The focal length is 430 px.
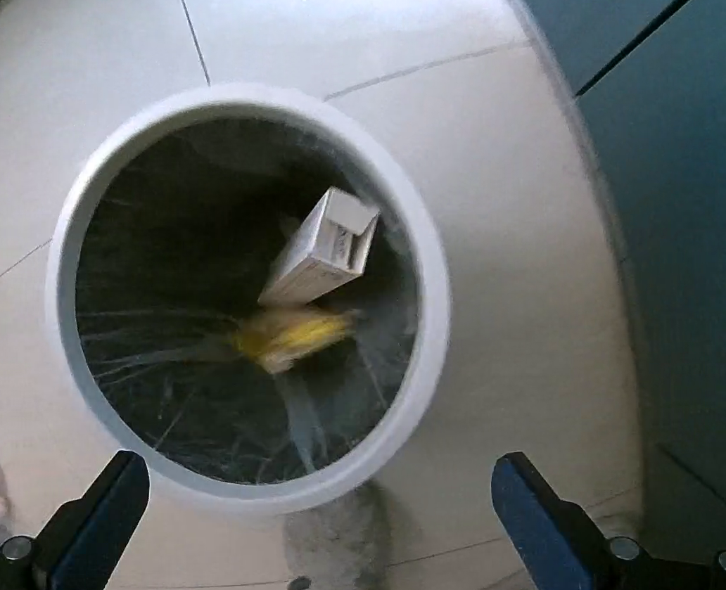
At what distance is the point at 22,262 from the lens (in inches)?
19.10

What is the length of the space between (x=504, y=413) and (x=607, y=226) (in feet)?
0.739

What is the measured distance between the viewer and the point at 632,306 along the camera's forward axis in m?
0.386

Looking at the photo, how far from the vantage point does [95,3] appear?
17.36 inches

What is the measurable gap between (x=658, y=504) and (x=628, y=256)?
0.279m

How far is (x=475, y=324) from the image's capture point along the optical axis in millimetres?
430

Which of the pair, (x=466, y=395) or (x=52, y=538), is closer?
(x=52, y=538)

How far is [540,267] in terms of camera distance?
0.415 metres

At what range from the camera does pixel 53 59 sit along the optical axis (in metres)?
0.457

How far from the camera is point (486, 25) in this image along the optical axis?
1.289 ft

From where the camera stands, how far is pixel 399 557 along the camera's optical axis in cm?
46.8

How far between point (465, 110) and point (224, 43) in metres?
0.284

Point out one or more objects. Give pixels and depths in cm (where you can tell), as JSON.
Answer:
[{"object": "long white box", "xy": [322, 252], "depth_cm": 23.1}, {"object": "yellow box", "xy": [298, 334]}]

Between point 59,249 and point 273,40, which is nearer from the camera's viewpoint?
point 59,249

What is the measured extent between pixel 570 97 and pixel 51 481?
879 millimetres

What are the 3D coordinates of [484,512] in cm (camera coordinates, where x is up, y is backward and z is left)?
(-25.0, -44.9, -14.8)

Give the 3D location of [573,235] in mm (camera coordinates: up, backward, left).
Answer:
(63, -406, -217)
